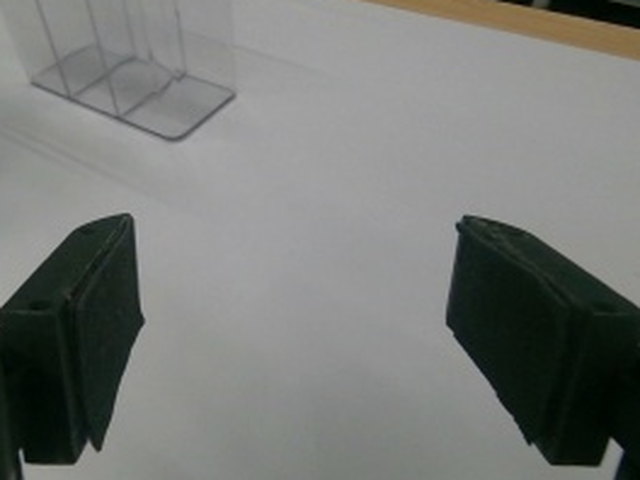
How far back from the lens is the point at (187, 187), in millimeters? 252
Checking: how far is the point at (129, 73) from my camera right now, in millimeters? 254
Verify: the point at (522, 93) has smaller depth from the camera than the point at (432, 452). No
From the point at (522, 93), how far is the point at (54, 219), in millimeters? 264
